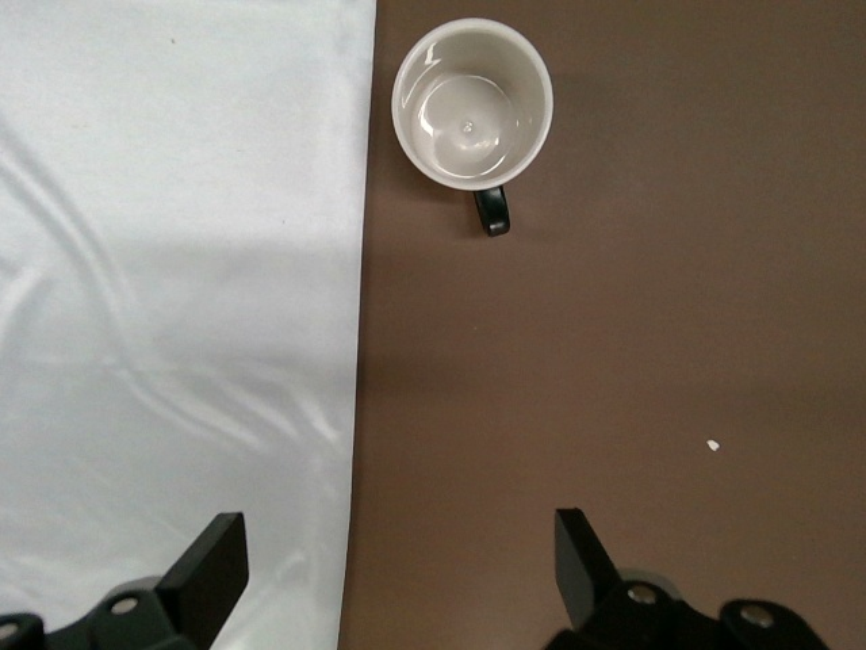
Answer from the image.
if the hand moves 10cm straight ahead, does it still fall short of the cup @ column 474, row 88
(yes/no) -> yes
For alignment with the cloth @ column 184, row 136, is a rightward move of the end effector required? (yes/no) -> no
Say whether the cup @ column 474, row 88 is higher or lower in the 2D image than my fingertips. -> higher
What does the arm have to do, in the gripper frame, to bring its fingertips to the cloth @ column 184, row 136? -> 17.7cm to the left, 17.6cm up, 25.2cm forward
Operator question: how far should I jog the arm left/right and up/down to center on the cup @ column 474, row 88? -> 4.1cm to the right, 20.7cm up
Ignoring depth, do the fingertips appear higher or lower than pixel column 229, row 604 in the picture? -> higher
